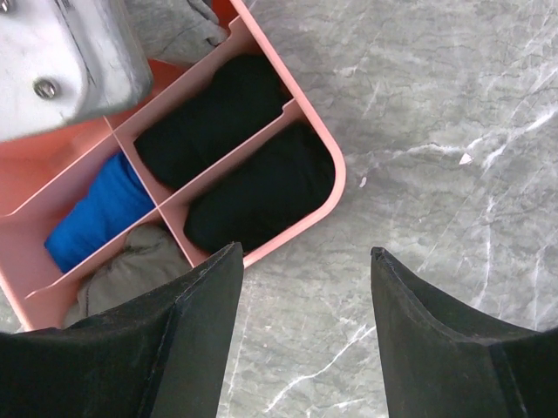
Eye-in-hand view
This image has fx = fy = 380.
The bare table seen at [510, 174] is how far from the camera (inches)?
9.8 in

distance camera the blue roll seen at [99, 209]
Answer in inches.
10.9 in

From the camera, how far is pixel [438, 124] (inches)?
10.3 in

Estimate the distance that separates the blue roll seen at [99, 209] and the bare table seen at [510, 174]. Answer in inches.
11.3 in

